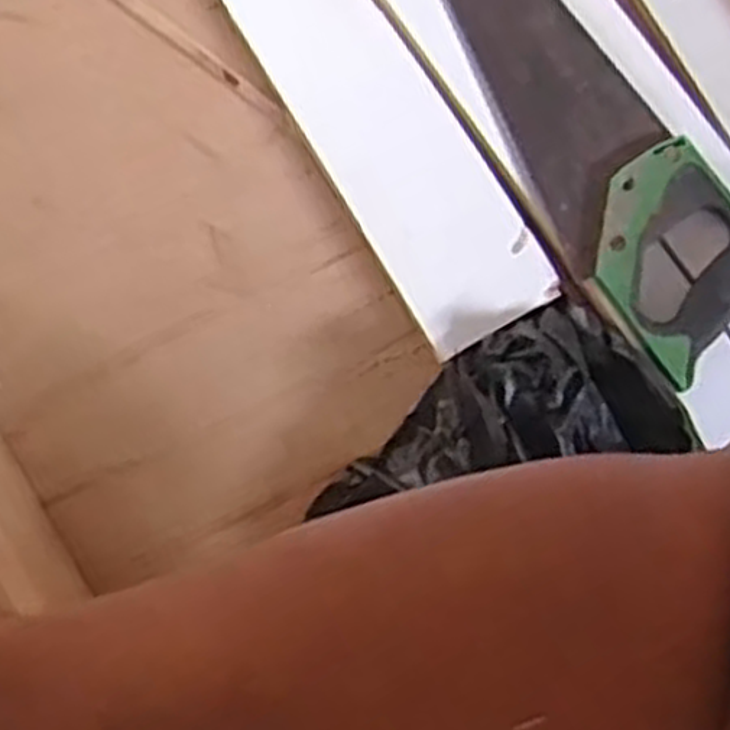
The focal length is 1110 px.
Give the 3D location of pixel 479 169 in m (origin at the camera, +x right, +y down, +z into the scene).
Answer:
(0.081, -0.138, 0.779)

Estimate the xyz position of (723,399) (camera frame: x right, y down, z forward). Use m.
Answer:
(0.250, 0.024, 0.757)

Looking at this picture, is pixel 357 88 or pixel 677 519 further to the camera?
pixel 357 88

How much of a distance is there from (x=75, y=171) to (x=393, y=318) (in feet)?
0.817

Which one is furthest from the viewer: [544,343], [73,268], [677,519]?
[73,268]

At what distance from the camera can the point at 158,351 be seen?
0.774 metres

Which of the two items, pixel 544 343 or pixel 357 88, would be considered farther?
pixel 357 88

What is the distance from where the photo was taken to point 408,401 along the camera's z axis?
2.528ft

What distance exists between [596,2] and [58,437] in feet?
1.595

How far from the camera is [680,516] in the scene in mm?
307

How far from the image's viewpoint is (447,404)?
2.426ft

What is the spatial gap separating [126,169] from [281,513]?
26.6cm

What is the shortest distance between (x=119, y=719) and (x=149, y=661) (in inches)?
0.61

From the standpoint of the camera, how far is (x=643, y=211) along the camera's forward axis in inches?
29.14

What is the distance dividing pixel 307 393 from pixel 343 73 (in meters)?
0.229

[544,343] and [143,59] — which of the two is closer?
[544,343]

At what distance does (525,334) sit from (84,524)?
12.78 inches

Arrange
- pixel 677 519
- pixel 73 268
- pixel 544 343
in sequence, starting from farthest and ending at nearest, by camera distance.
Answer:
pixel 73 268 > pixel 544 343 > pixel 677 519

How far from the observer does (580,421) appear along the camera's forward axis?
28.00 inches

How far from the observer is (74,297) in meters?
0.781

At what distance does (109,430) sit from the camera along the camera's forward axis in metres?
0.772

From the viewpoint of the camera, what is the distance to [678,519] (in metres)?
0.306

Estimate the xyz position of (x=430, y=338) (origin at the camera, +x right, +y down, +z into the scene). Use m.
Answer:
(0.045, -0.018, 0.754)
